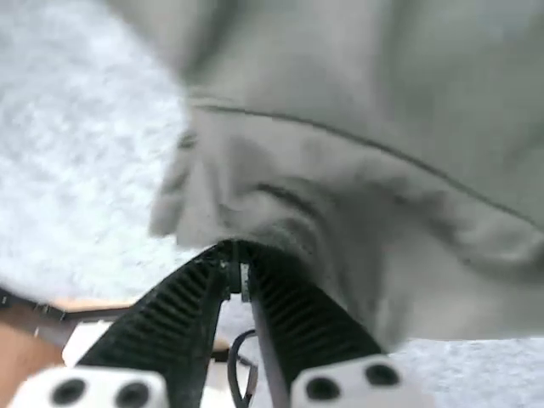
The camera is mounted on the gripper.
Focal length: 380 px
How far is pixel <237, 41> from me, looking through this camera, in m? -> 0.092 m
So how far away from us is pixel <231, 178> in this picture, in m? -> 0.118 m
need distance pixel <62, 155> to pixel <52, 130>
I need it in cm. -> 0.9 cm
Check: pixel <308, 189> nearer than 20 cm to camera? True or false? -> true
